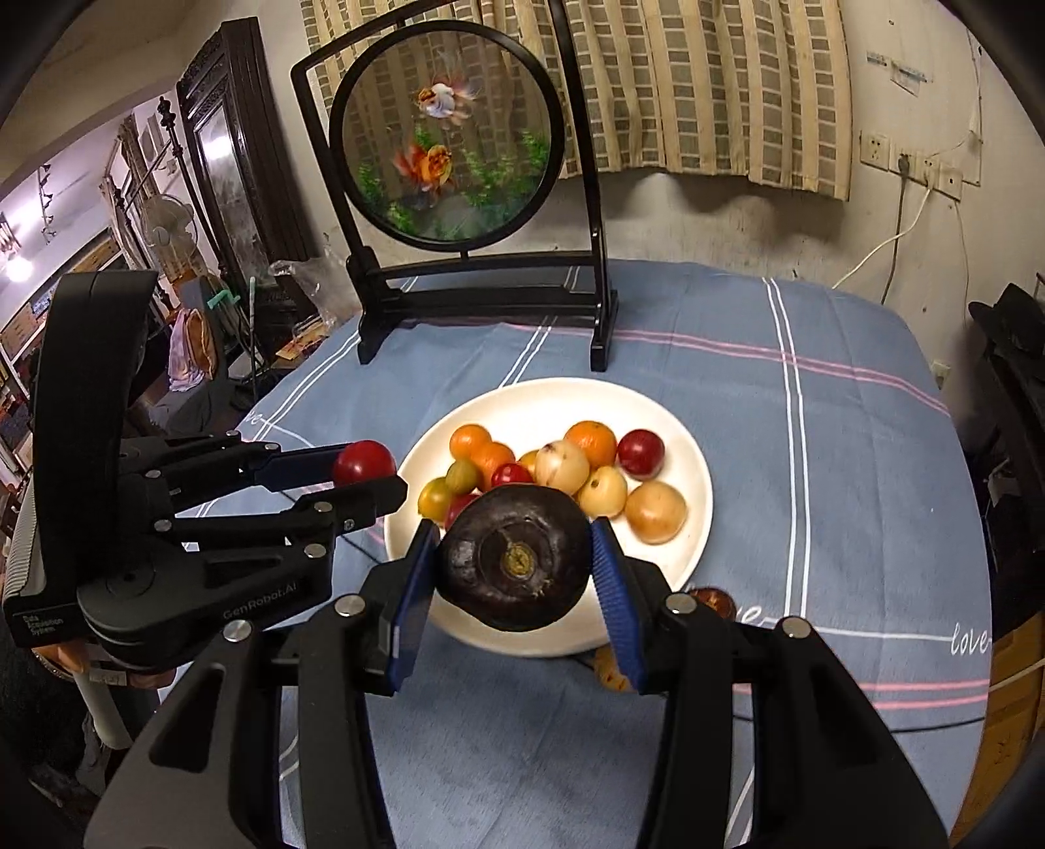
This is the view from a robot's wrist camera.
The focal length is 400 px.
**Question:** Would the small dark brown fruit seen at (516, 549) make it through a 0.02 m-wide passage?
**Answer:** No

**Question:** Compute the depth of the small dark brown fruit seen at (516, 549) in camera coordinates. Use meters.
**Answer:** 0.110 m

